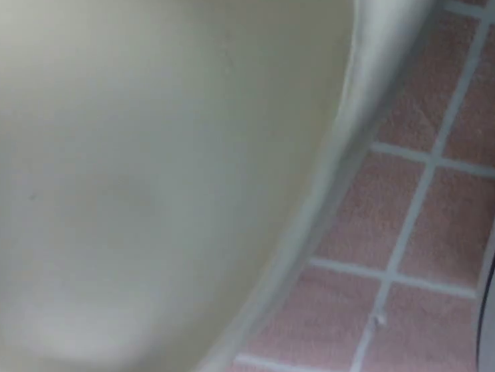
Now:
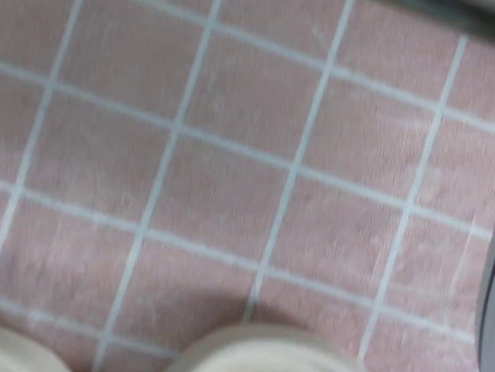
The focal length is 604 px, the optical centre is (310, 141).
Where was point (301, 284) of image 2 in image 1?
out of view
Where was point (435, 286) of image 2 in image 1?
out of view
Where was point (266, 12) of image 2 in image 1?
out of view
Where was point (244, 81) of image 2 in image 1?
out of view
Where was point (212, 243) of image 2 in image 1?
out of view
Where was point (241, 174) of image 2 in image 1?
out of view
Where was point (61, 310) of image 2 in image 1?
out of view
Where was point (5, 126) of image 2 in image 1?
out of view
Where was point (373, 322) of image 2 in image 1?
out of view
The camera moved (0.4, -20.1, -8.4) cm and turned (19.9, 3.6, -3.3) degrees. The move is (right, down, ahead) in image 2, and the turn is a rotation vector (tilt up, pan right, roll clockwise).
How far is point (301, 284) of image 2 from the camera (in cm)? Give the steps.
Same point in image 1: out of view, so can't triangulate
Depth by eye ~ 24.2 cm
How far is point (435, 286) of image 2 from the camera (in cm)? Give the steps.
Same point in image 1: out of view, so can't triangulate
Depth by eye ~ 24.7 cm
